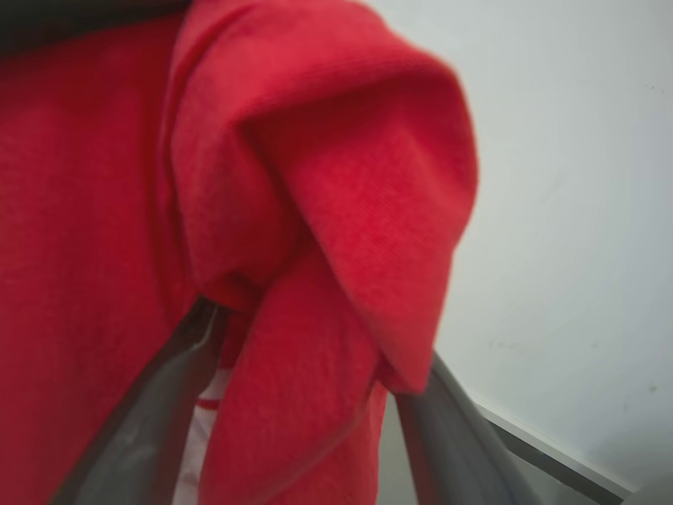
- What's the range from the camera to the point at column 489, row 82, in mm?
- 489 mm
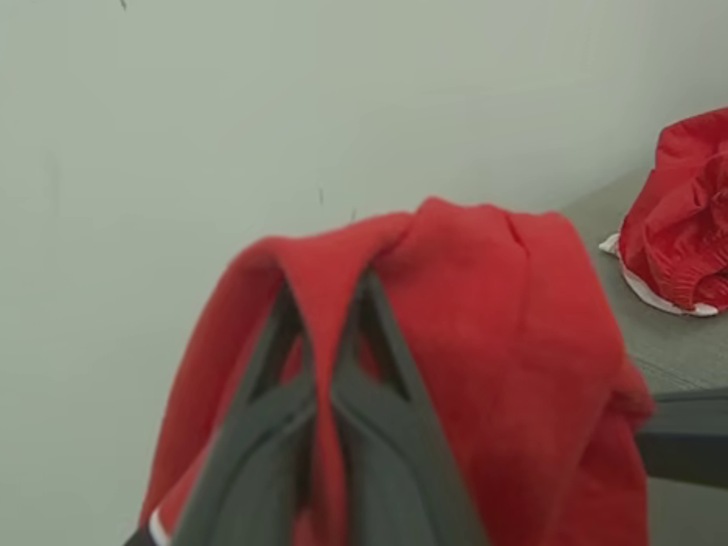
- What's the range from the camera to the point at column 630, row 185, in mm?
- 776 mm
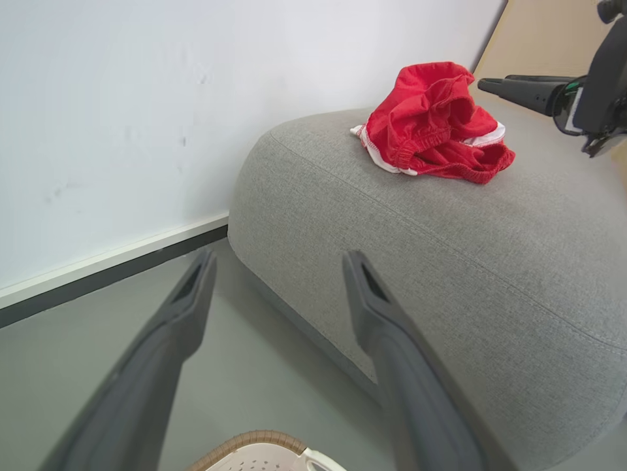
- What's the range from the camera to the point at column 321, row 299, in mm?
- 437 mm
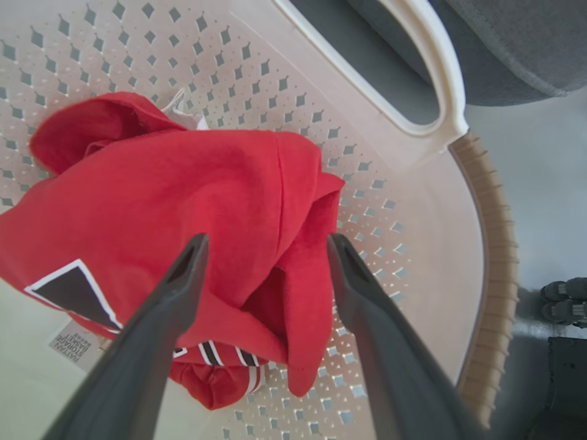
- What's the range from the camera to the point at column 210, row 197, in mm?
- 117 mm
